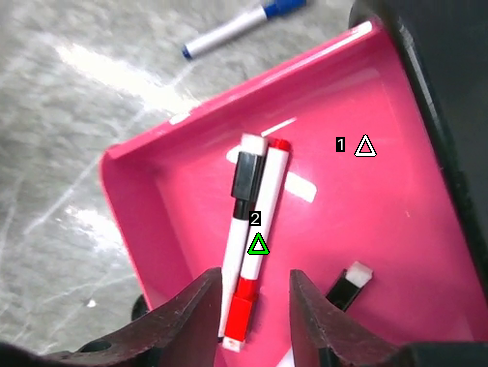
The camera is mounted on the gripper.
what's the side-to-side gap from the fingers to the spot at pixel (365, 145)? The left/right gap between the gripper fingers and the spot at pixel (365, 145) measures 5.0 cm to the right.
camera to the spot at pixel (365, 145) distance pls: Along the camera's viewing axis, the spot at pixel (365, 145) is 17.5 cm out.
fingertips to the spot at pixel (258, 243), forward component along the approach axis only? For the fingertips to be even with the spot at pixel (258, 243), the arm must advance 3.5 cm.
